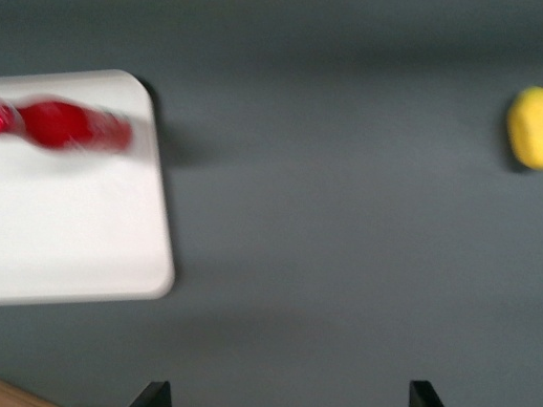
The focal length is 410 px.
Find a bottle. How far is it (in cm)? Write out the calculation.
Position in the image: (56, 124)
Edge pixels: (48, 148), (53, 100)
Size in pixels = √((53 − 48)² + (148 − 100)²) = 48 px
Real size ≈ 4.1 cm
Distance from the camera = focal length × real size / size in pixels = 410 × 4.1 / 48 = 35.0 cm
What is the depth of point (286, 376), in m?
0.529
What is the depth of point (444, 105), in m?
0.456
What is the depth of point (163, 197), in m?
0.485
